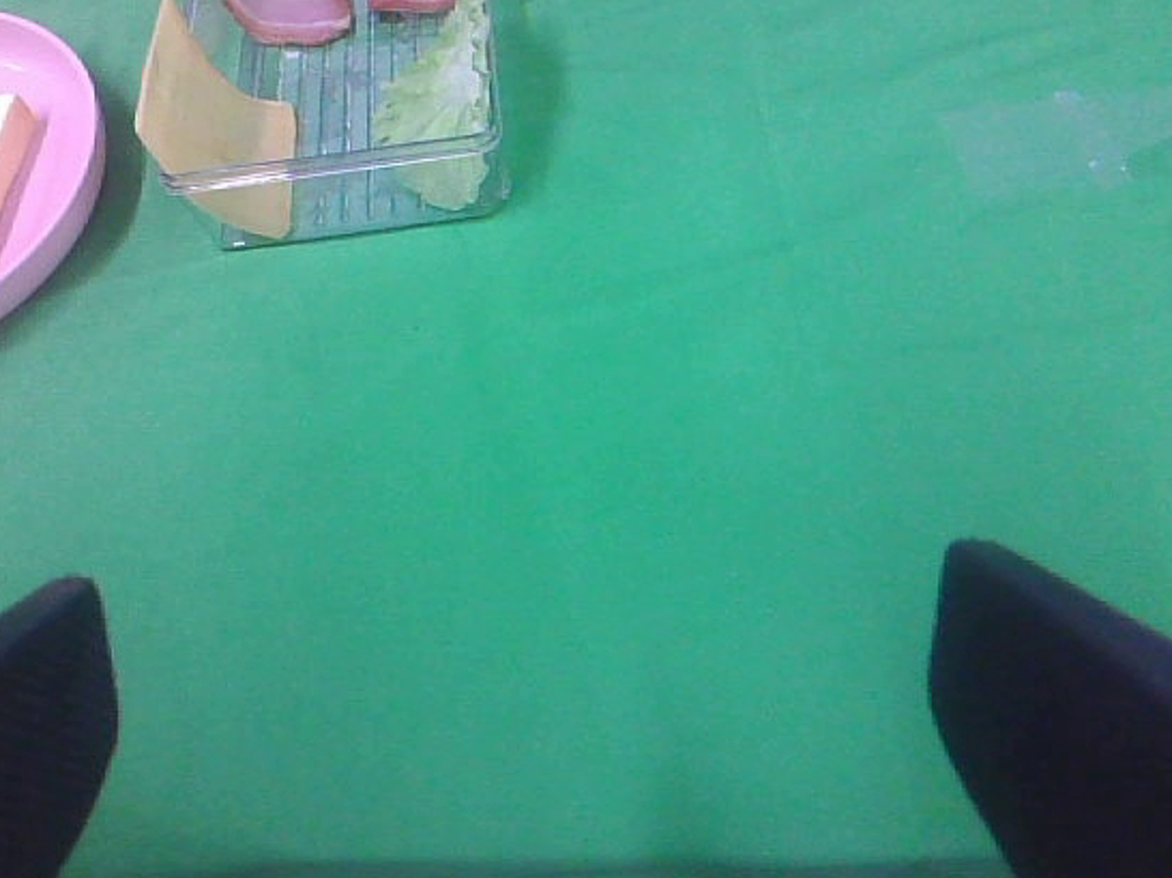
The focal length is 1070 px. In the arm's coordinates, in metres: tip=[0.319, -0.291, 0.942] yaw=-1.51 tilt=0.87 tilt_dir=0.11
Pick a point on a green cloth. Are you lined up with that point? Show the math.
Green cloth: at (514, 535)
Going straight down, the gripper lands at: (532, 828)
Offset right in the picture ≈ -0.004 m
Offset up in the picture ≈ 0.089 m
Picture right, in the arm's axes = (cos(yaw), sin(yaw)) = (cos(-1.51), sin(-1.51)) = (0.061, -0.998)
Picture up, in the arm's axes = (-sin(yaw), cos(yaw)) = (0.998, 0.061)
Move = offset right · picture right + offset up · picture up = -0.004 · (0.061, -0.998) + 0.089 · (0.998, 0.061) = (0.089, 0.009) m
New position = tip + move = (0.319, -0.291) + (0.089, 0.009) = (0.408, -0.282) m
Distance to move = √(0.089² + 0.009²) = 0.089 m
Lined up (within 0.02 m)? 0.089 ≥ 0.02, so no
